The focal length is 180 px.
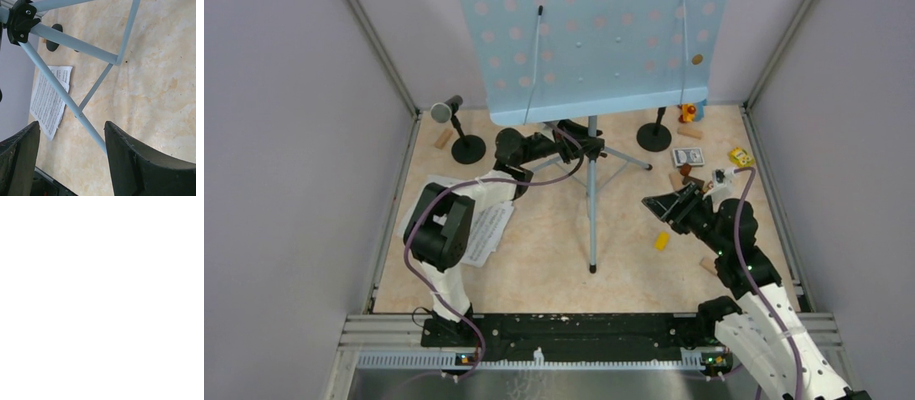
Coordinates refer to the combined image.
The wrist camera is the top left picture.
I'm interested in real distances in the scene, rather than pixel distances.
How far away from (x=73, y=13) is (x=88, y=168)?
52.3 cm

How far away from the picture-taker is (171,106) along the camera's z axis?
319mm

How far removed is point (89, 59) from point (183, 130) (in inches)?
12.60

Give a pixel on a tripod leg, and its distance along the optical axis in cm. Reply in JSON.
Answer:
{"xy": [67, 98], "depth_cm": 28.2}

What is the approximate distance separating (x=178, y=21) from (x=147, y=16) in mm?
75

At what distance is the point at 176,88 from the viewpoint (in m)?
0.32

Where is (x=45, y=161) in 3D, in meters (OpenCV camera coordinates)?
(-0.191, 0.231, 0.621)

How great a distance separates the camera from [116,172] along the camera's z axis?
107mm

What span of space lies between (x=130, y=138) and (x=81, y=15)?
1.883ft

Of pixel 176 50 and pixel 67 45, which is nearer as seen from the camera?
pixel 67 45

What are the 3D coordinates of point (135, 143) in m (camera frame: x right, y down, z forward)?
(0.020, 0.024, 0.097)

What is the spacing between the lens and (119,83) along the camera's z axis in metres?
0.42

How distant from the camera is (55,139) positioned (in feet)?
1.95

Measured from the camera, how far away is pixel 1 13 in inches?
8.60

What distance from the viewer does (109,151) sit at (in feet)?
0.42

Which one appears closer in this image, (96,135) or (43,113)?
(96,135)

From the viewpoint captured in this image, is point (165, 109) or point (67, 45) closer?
point (67, 45)

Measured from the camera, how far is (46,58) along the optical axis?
75.4cm
